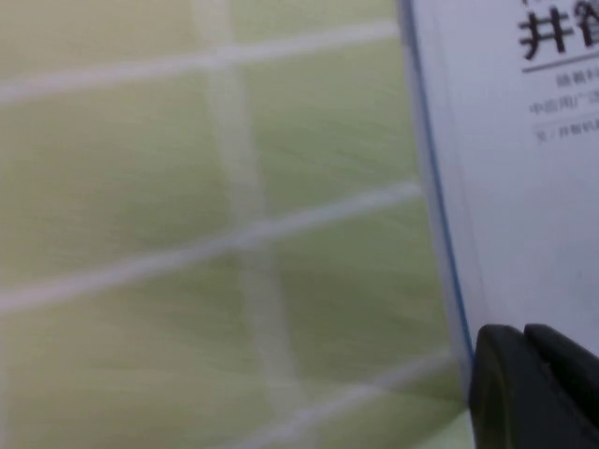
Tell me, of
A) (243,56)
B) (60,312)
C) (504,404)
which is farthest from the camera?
(243,56)

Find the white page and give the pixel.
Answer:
[524, 187]

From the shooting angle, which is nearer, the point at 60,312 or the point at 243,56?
the point at 60,312

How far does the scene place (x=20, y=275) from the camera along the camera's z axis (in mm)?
114

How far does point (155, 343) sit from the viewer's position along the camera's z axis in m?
0.120

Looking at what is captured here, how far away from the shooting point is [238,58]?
0.137 m

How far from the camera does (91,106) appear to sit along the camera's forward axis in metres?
0.124

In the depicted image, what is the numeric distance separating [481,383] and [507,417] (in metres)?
0.027

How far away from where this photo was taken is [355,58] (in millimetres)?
147

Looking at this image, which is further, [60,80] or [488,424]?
[60,80]

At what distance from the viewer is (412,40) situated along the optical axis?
153 millimetres

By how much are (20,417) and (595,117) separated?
0.165 meters

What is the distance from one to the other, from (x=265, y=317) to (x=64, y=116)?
0.203ft

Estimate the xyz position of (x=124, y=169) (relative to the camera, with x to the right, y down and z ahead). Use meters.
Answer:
(-0.038, -0.014, 0.124)

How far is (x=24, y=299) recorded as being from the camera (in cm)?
11.4

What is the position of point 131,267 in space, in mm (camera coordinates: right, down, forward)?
(-35, 8, 121)

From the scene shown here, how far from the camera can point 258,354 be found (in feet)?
0.415

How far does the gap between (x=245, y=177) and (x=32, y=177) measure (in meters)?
0.045
